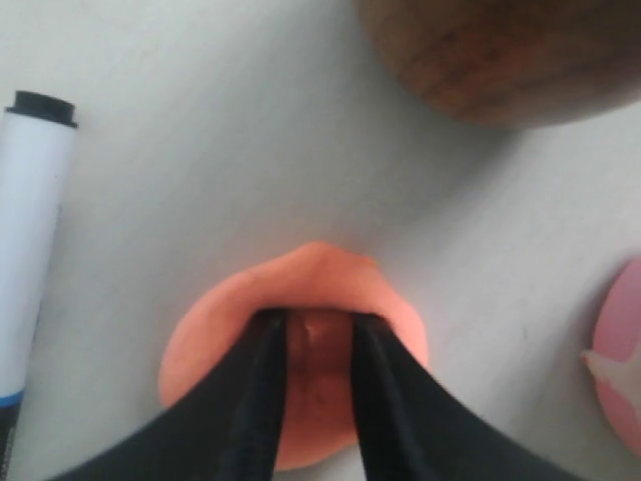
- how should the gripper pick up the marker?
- Grip across the barrel, lightly.
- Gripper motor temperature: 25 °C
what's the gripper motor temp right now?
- The gripper motor is at 25 °C.
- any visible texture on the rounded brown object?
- Yes, it has darker streaks that look like wood grain.
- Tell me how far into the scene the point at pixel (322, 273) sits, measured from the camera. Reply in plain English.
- Along the camera's viewing axis, the point at pixel (322, 273) is 10.8cm out.
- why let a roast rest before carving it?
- Resting helps the meat hold on to its juices when it's cut.
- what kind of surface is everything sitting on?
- It's a plain, pale grey or off-white flat surface.
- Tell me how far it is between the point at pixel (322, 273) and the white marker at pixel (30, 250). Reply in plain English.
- The 3D distance between the point at pixel (322, 273) and the white marker at pixel (30, 250) comes to 5.9cm.
